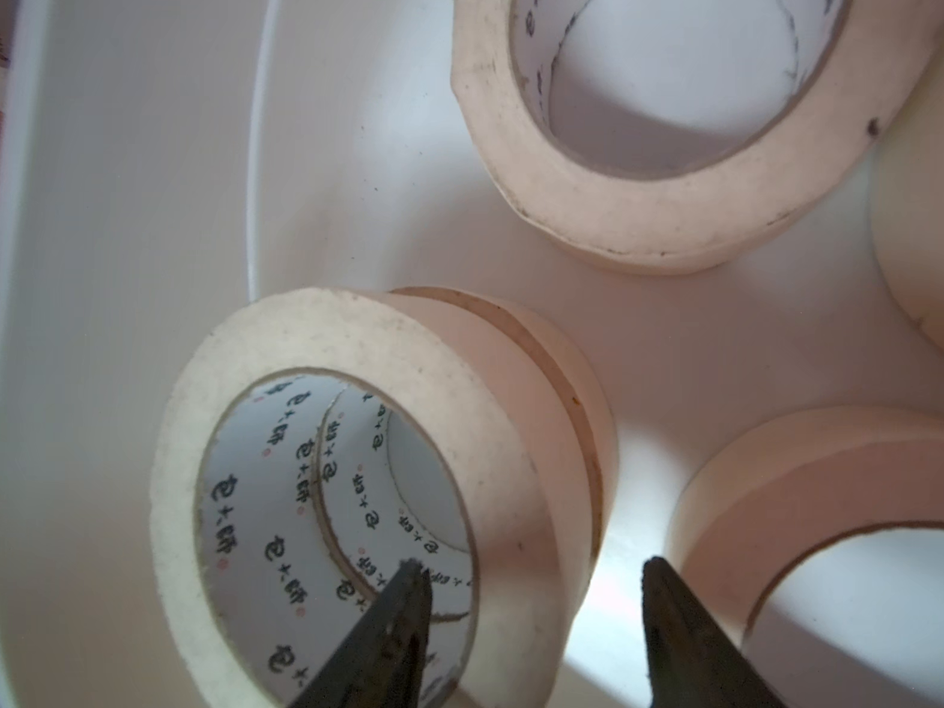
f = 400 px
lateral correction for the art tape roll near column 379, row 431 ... left
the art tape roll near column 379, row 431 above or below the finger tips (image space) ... above
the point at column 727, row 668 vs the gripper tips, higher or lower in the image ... lower
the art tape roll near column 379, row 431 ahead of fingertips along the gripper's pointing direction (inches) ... 2.6
